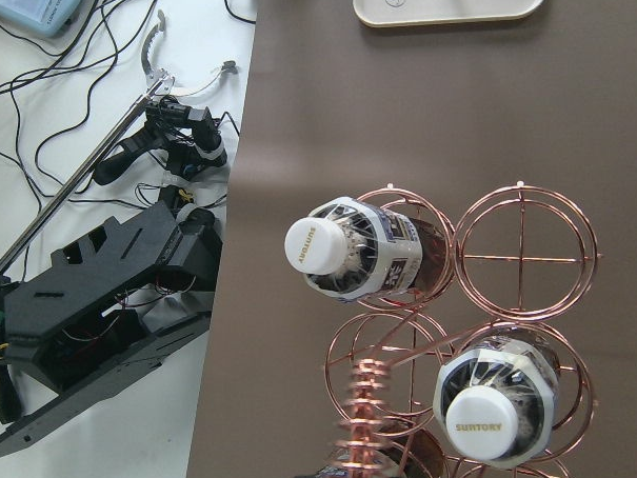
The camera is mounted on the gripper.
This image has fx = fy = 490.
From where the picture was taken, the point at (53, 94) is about 33.8 inches away.
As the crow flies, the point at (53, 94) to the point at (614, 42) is 33.6 inches.
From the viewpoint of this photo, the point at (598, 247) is 20.2 inches away.
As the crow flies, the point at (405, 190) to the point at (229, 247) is 9.1 inches.
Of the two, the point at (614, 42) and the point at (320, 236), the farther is the point at (614, 42).
